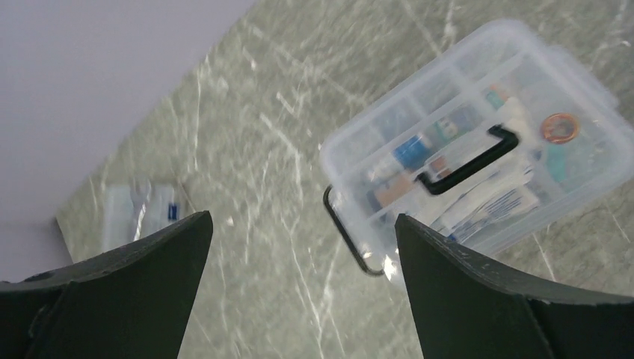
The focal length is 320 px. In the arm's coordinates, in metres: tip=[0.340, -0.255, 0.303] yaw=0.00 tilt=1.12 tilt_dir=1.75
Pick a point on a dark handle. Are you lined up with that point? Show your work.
Dark handle: at (472, 166)
Spot straight below the gripper: (368, 233)
Error right in the image ≈ 0.088 m
Error up in the image ≈ 0.048 m
Image right, in the arm's axes = (cos(yaw), sin(yaw)) = (cos(0.00), sin(0.00)) = (1.000, 0.000)
Image up, in the arm's axes = (-sin(yaw), cos(yaw)) = (0.000, 1.000)
Move = error right · image right + error up · image up = 0.088 · (1.000, 0.000) + 0.048 · (0.000, 1.000) = (0.088, 0.048) m
Goal = tip + move = (0.340, -0.255) + (0.088, 0.048) = (0.428, -0.207) m
Distance to move = √(0.088² + 0.048²) = 0.100 m
Lined up (within 0.02 m)? 0.100 ≥ 0.02, so no
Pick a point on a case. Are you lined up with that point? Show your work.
Case: at (142, 213)
Spot straight below the gripper: (368, 233)
Error right in the image ≈ -0.362 m
Error up in the image ≈ 0.034 m
Image right, in the arm's axes = (cos(yaw), sin(yaw)) = (cos(0.00), sin(0.00)) = (1.000, 0.000)
Image up, in the arm's axes = (-sin(yaw), cos(yaw)) = (0.000, 1.000)
Move = error right · image right + error up · image up = -0.362 · (1.000, 0.000) + 0.034 · (0.000, 1.000) = (-0.362, 0.034) m
Goal = tip + move = (0.340, -0.255) + (-0.362, 0.034) = (-0.022, -0.221) m
Distance to move = √((-0.362)² + 0.034²) = 0.364 m
Lined up (within 0.02 m)? 0.364 ≥ 0.02, so no
